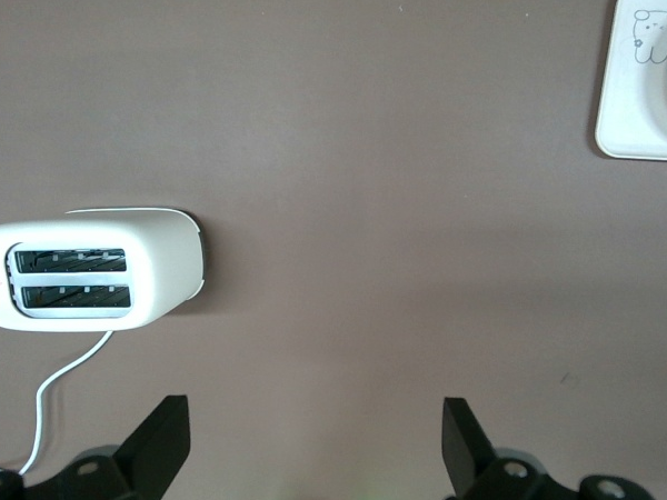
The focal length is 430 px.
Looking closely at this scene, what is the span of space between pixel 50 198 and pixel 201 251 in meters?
0.242

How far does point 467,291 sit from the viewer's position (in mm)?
622

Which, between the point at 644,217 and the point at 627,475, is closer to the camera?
the point at 644,217

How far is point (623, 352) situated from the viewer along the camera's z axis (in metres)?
0.621

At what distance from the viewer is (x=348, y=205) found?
61.3 centimetres

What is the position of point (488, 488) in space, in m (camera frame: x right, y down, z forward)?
(0.036, 0.055, 0.097)

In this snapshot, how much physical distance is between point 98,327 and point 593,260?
65.5 centimetres

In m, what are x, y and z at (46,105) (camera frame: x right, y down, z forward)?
(-0.406, -0.205, 0.617)

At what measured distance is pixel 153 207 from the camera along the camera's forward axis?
2.069 feet

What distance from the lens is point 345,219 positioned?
2.021 ft

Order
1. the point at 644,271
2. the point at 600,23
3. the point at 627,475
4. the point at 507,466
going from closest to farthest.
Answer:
the point at 507,466 < the point at 600,23 < the point at 644,271 < the point at 627,475

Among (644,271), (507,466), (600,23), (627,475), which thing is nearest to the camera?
(507,466)

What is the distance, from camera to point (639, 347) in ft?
2.027

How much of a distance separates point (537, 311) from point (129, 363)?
627 millimetres

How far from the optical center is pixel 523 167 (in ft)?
1.932

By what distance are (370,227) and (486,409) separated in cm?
33.3

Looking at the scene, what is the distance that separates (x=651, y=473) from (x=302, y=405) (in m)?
0.555

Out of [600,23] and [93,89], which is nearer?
[600,23]

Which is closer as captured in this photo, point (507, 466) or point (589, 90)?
point (507, 466)

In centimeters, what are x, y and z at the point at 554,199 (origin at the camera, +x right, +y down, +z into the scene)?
(30.8, -7.0, 59.3)

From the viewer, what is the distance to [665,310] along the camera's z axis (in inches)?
23.89

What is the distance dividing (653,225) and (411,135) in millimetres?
362

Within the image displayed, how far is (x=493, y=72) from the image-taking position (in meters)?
0.572
